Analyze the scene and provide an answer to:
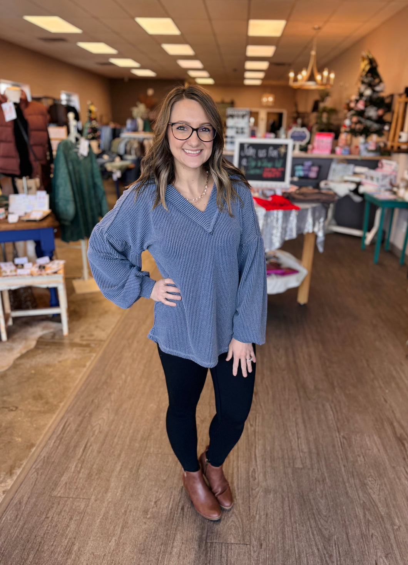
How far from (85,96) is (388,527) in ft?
46.8

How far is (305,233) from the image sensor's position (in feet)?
10.4

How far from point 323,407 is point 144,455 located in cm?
96

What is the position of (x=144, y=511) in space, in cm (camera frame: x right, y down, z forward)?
(-22, 87, 158)

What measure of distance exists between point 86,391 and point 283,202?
1.75 meters

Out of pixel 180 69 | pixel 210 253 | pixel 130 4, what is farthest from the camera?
pixel 180 69

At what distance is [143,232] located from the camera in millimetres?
1233

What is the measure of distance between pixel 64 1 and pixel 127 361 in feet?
17.3

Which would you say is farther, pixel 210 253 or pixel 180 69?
pixel 180 69

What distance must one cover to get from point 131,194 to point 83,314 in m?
2.21

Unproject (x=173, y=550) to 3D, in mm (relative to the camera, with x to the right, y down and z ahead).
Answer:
(-106, 919, 1437)

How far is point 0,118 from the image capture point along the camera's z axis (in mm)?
2938

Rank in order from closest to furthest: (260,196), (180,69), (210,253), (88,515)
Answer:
(210,253)
(88,515)
(260,196)
(180,69)

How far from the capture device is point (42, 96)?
9.92m

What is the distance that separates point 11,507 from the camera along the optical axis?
159 cm

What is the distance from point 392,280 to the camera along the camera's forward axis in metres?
4.06

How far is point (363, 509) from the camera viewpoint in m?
1.61

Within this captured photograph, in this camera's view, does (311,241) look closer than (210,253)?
No

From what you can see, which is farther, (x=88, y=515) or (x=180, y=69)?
(x=180, y=69)

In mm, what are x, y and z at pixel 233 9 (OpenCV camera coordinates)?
(394, -3663, 5609)

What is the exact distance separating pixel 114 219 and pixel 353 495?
4.64 feet

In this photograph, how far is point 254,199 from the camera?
296 cm

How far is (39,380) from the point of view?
7.86 feet
